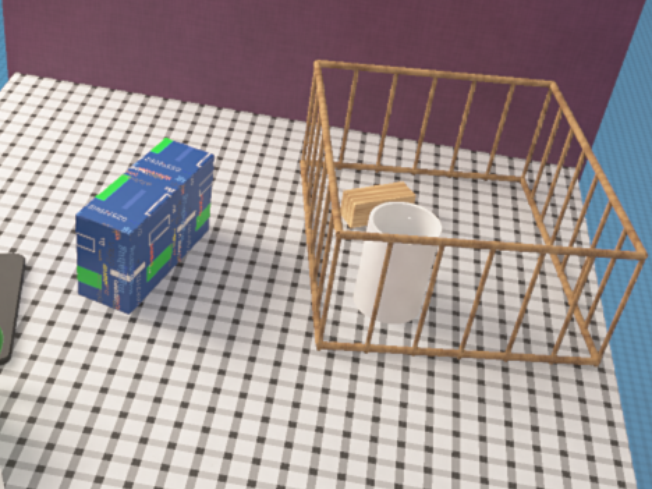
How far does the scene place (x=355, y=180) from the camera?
45.97 inches

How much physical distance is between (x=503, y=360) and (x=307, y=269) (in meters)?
0.226

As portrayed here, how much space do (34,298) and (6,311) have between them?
0.122ft

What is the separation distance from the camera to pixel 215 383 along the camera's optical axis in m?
0.857

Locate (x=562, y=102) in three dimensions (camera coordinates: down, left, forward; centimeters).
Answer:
(-16.0, -26.7, 109.4)

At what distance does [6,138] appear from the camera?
1.136m

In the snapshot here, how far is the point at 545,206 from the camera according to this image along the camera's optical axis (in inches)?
44.14

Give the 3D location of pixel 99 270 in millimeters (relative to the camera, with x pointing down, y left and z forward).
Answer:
(25, 216, 898)

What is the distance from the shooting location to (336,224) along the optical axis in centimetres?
83.9

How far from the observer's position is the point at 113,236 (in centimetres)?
86.6

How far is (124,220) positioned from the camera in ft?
2.860

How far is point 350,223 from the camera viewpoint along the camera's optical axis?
3.553ft
